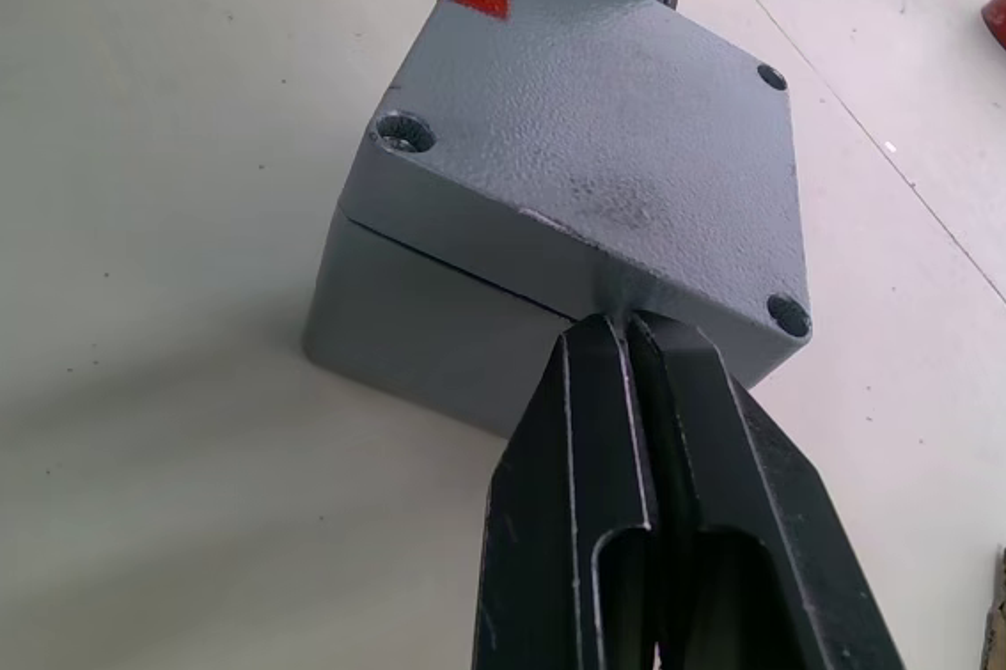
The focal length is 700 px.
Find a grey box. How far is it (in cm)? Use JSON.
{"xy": [575, 155], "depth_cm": 10.2}
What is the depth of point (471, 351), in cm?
11.5
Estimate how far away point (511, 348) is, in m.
0.114
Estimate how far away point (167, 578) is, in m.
0.103
